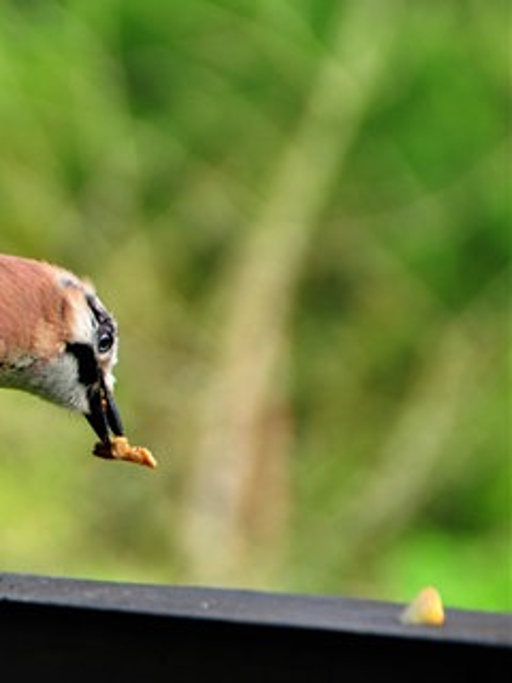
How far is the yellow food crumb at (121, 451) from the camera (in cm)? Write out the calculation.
Opposite edges: (92, 448), (157, 461)
Real span ≈ 2.8 cm
Span in pixels = sqrt((157 - 92)^2 + (461 - 448)^2) = 66 px
Focal length ≈ 16080 px
Depth = focal length * real span / span in pixels = 16080 * 2.8 / 66 = 682.2 cm
